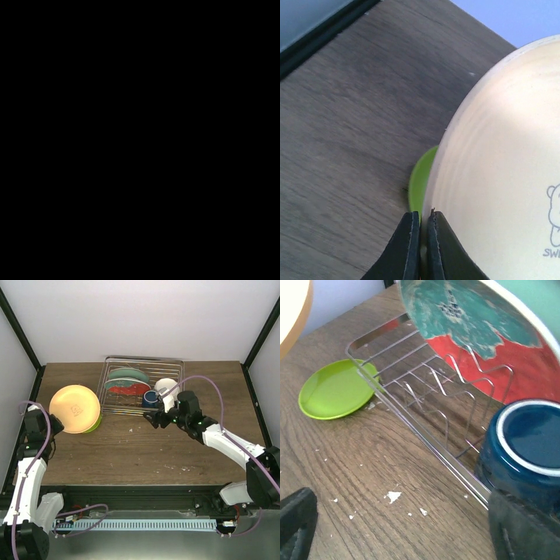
(1) Can you tell me the distance from the gripper's fingers to the blue mug @ (541, 443) in inches?
Solution: 5.2in.
